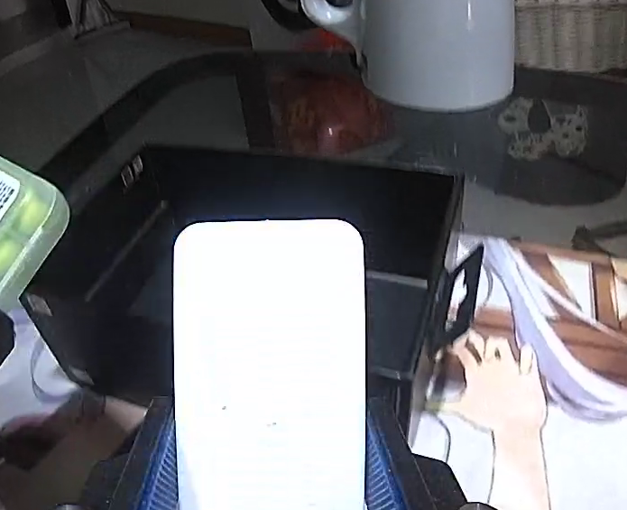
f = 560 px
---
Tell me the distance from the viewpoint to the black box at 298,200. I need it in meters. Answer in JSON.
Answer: {"answer_m": 0.276}
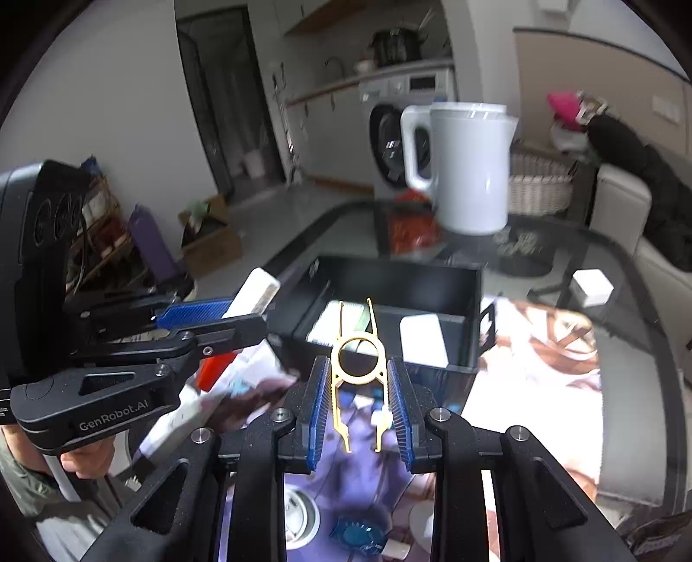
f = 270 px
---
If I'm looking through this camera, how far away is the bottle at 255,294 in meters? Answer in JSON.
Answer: {"answer_m": 0.142}
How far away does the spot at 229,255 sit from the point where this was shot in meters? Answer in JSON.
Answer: {"answer_m": 1.415}
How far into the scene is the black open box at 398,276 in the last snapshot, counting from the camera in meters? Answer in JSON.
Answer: {"answer_m": 0.266}
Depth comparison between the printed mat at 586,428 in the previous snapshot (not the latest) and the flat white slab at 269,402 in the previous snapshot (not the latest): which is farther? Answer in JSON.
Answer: {"answer": "printed mat"}
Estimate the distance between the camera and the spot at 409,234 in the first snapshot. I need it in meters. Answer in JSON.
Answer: {"answer_m": 0.274}
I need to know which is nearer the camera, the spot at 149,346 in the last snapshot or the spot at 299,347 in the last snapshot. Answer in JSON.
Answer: {"answer": "spot at 149,346 in the last snapshot"}
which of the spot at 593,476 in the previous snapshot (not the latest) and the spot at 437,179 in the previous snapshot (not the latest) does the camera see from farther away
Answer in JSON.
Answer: {"answer": "spot at 437,179 in the previous snapshot (not the latest)"}
